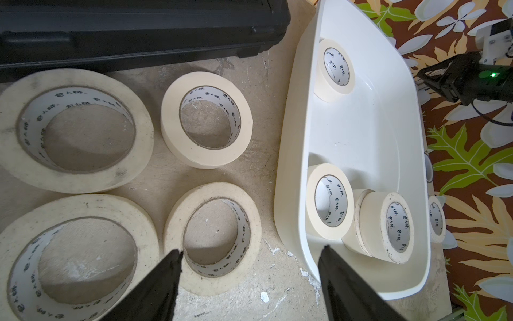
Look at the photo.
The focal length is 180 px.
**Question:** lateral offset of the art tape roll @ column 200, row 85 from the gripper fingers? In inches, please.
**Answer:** 2.7 inches left, roughly.

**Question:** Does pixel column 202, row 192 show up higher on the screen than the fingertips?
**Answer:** Yes.

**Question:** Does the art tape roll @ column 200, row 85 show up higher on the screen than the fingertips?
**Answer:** Yes.

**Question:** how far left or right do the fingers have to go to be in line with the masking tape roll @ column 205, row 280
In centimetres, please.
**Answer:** For the masking tape roll @ column 205, row 280: 5.3 centimetres left.

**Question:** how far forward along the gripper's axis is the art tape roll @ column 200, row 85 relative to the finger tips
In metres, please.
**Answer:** Around 0.180 metres to go.

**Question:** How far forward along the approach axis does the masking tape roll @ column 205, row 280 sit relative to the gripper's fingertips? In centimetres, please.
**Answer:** About 5.4 centimetres.

